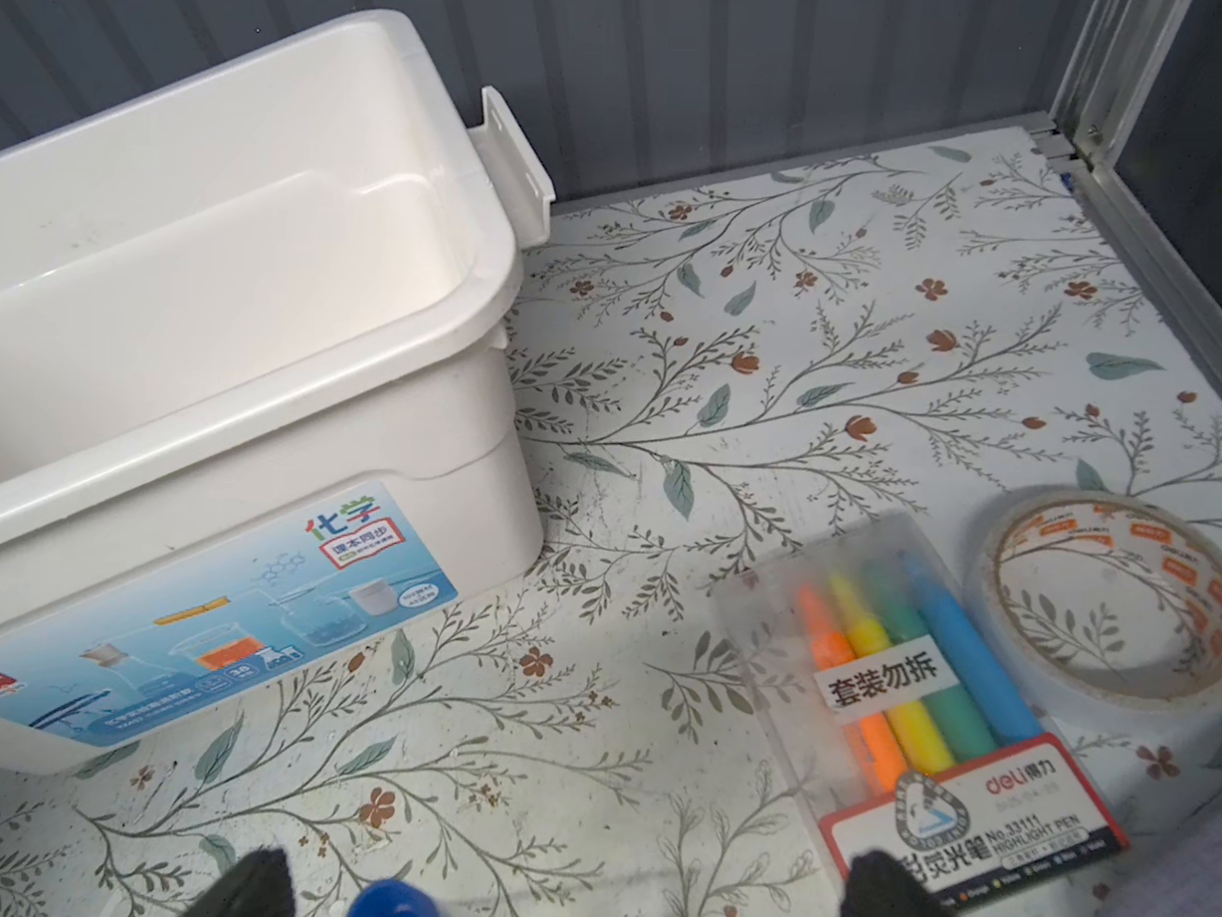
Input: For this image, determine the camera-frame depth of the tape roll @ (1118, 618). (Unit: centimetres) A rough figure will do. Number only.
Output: 28
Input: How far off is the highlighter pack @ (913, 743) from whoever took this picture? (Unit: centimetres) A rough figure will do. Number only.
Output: 25
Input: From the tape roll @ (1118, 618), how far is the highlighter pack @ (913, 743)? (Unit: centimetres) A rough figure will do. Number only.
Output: 11
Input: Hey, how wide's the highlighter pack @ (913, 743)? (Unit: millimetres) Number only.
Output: 90
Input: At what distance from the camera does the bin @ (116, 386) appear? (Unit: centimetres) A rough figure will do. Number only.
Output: 39
